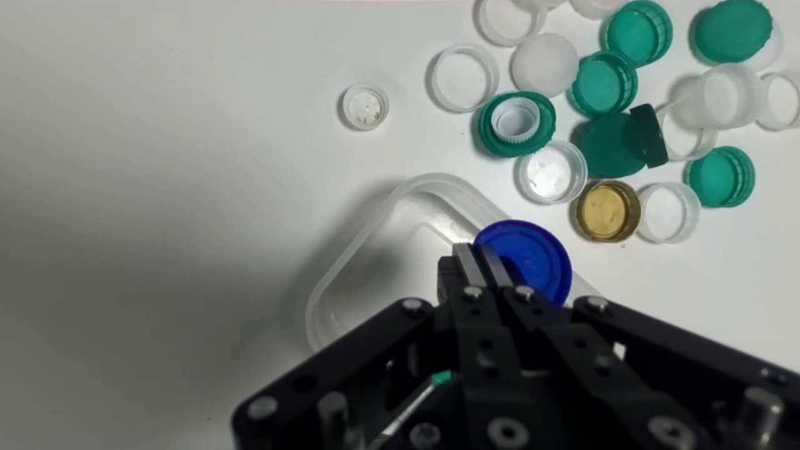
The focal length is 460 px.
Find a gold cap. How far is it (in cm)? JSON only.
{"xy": [607, 212], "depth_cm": 28.9}
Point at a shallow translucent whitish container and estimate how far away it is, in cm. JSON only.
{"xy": [387, 262], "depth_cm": 27.4}
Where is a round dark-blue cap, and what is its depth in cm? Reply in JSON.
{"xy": [530, 256], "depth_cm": 17.3}
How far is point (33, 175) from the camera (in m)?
0.25
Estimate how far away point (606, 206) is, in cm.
28.9
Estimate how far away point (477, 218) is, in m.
0.28
